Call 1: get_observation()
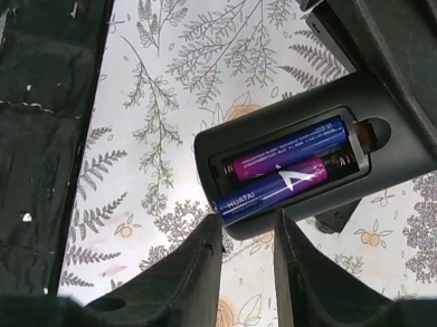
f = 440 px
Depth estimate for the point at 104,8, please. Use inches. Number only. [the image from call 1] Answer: 12.7
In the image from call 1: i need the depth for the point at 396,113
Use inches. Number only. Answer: 6.0
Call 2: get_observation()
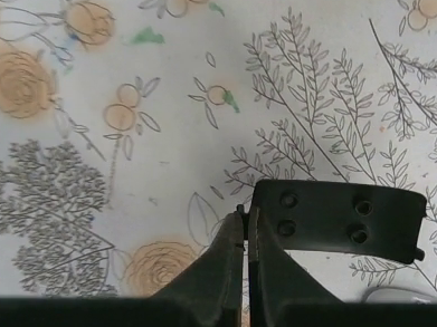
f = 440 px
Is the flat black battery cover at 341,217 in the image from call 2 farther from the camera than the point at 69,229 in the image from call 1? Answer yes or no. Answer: no
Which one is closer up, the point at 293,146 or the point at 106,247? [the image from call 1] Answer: point at 293,146
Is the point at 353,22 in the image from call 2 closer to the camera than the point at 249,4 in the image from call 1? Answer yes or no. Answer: yes
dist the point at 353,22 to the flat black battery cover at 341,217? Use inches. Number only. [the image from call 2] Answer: 3.2
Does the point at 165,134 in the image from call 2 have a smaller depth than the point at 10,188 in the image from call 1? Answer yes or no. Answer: yes
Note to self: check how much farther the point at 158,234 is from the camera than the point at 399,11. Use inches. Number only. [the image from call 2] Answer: 1.1
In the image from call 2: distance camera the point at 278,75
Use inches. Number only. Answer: 7.1
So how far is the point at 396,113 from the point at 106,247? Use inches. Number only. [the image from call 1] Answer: 9.0
